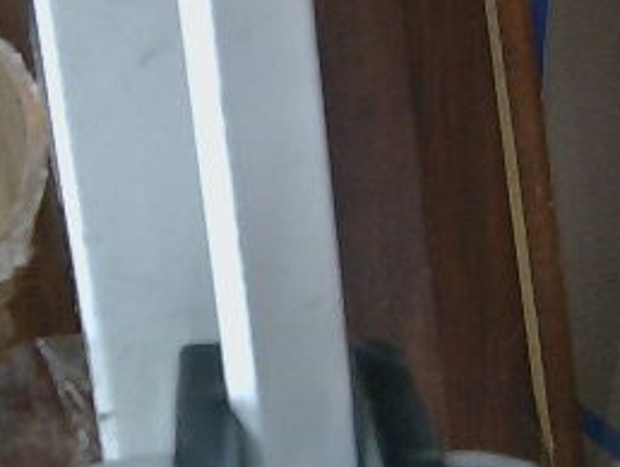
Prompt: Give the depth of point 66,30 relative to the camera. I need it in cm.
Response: 14.1cm.

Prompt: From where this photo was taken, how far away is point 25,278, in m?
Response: 0.167m.

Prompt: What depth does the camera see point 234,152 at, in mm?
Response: 122mm.

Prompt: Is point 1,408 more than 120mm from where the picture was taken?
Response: Yes.

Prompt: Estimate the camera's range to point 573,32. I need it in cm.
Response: 31.1cm.

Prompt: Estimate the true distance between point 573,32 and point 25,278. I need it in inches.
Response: 7.6in.

